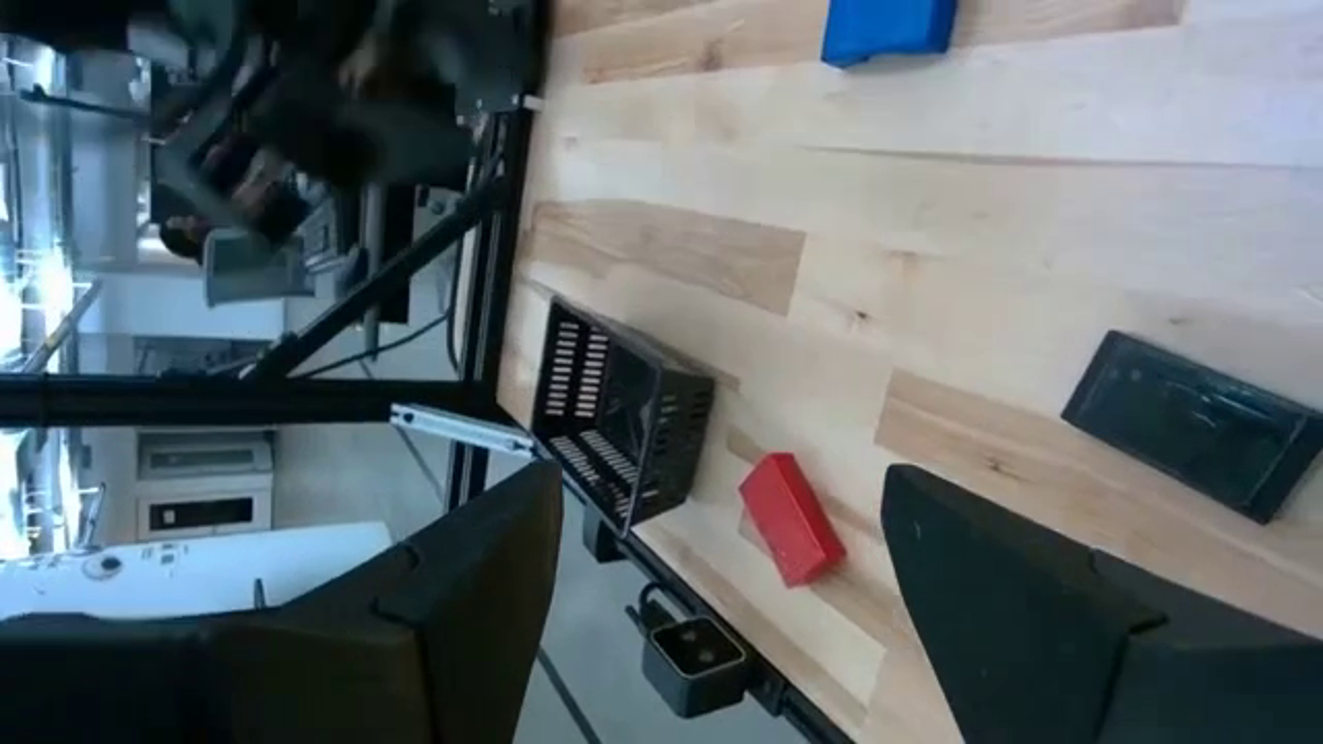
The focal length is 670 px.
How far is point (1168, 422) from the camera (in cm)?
20.7
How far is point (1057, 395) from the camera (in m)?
0.250
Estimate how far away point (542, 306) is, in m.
0.637
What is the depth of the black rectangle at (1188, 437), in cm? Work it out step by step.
Real size ≈ 3.4 cm
Opposite edges: (1169, 474), (1223, 372)
Apparent size = √((1223 − 1169)² + (474 − 372)²) = 115 px
Distance = focal length × real size / apparent size = 670 × 3.4 / 115 = 19.8 cm
